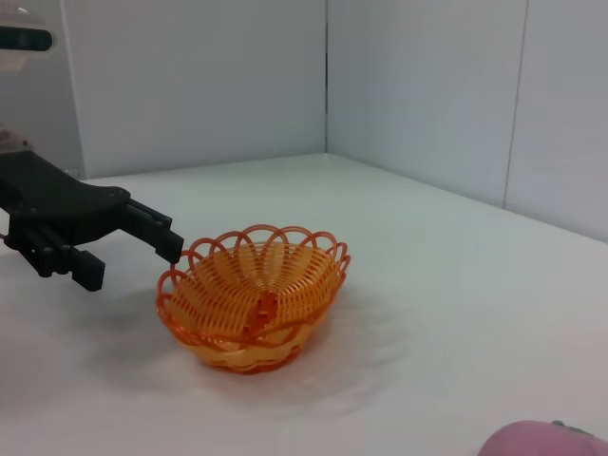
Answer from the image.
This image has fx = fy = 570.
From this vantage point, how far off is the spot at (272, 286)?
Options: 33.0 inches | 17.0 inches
17.0 inches

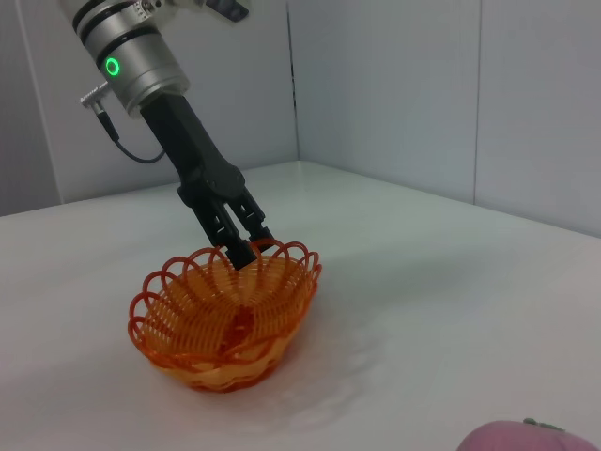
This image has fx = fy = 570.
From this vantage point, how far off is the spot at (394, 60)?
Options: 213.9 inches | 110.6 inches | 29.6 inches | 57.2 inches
29.6 inches

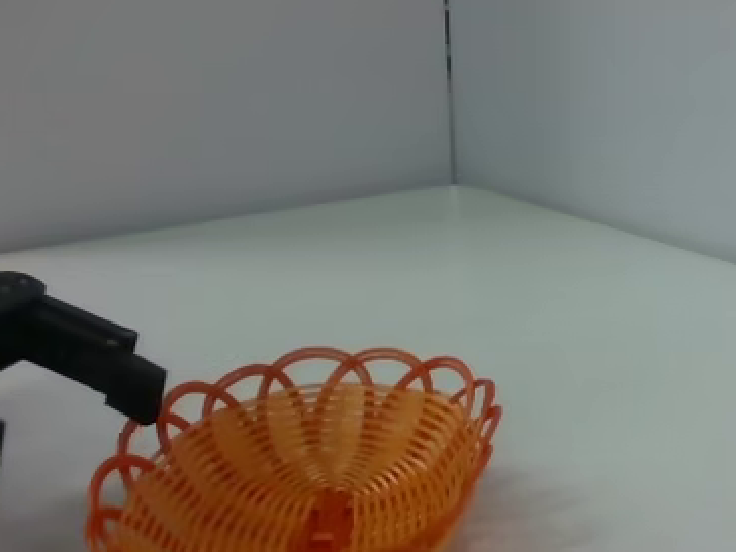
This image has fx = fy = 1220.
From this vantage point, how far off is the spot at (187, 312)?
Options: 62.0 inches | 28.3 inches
28.3 inches

